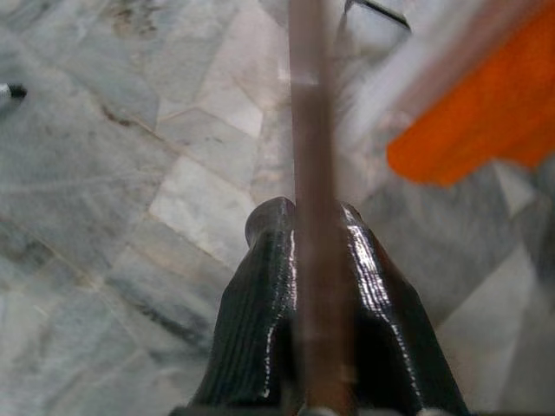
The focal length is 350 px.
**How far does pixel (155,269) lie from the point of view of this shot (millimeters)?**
692 mm

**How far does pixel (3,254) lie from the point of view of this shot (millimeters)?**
663 mm

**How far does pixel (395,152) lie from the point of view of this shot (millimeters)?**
822 mm

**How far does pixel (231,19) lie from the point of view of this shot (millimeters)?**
924 mm

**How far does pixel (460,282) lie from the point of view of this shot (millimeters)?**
803 mm

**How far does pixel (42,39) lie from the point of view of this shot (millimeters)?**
833 mm

